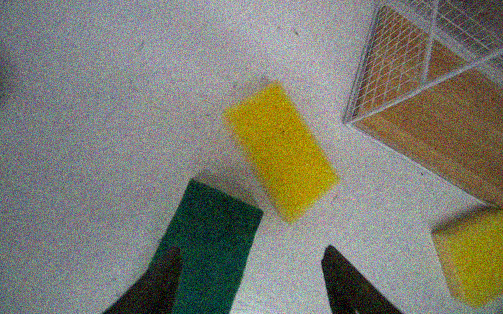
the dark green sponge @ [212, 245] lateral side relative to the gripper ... Left
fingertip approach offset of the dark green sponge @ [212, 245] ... 3 centimeters
